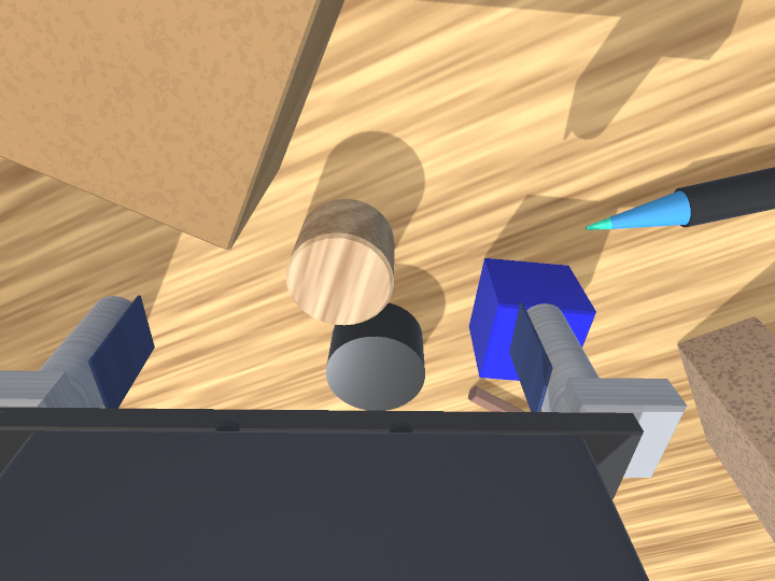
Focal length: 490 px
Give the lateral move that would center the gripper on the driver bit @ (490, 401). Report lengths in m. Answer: right: 0.066
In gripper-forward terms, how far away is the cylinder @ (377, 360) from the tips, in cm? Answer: 3.7
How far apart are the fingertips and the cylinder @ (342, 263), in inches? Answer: 1.2
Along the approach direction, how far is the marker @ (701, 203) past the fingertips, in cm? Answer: 4.3
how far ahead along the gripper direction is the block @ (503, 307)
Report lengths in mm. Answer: 25
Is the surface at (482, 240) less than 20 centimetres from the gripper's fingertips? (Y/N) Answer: Y
